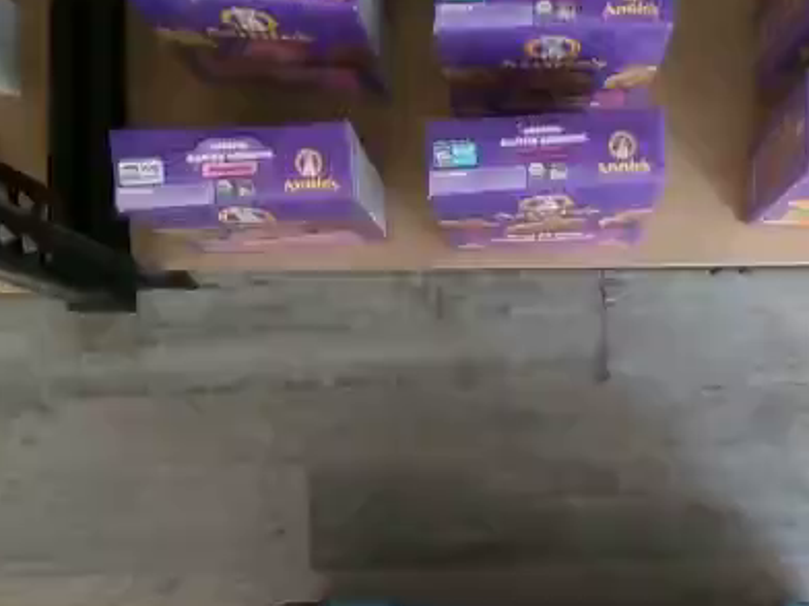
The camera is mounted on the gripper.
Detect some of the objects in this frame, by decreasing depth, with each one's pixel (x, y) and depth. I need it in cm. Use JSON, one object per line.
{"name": "purple snack box", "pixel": [228, 190], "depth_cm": 72.2}
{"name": "purple snack box", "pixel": [589, 176], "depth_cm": 71.7}

